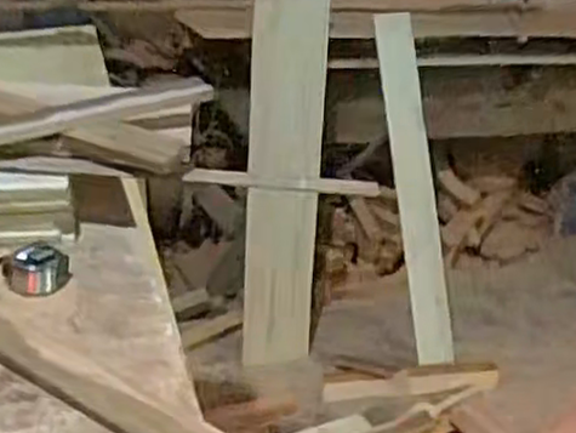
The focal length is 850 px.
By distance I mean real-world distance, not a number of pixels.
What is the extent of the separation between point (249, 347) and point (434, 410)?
512mm

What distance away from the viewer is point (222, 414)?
216.6 centimetres

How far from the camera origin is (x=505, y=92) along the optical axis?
2719 mm

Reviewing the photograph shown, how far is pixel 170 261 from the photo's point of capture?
246.9 cm

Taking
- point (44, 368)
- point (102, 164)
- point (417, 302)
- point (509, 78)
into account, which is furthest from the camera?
point (509, 78)

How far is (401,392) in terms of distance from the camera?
222.3 centimetres

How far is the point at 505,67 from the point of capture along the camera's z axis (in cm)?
264.3

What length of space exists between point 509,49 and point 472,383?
1.033 m

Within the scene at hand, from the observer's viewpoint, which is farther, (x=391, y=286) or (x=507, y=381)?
(x=391, y=286)

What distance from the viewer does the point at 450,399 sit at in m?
2.232

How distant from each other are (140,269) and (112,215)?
103 millimetres

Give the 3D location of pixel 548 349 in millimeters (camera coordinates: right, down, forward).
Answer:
(754, 383, 2521)

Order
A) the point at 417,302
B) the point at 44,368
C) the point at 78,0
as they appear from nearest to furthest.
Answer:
the point at 44,368 < the point at 78,0 < the point at 417,302

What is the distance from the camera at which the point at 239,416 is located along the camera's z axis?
217.7 cm

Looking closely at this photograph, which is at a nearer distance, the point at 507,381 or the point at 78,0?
the point at 78,0

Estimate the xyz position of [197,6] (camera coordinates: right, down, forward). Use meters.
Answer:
(-0.236, -0.543, 2.165)

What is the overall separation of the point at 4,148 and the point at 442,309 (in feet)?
5.280

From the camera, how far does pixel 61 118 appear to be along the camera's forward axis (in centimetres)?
104.1

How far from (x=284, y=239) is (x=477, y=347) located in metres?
0.664

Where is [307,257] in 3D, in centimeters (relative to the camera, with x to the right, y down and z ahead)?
(5.1, 10.8, 227.5)

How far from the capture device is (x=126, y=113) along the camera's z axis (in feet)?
3.560

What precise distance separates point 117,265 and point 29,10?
1207 mm

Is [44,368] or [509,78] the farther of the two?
[509,78]
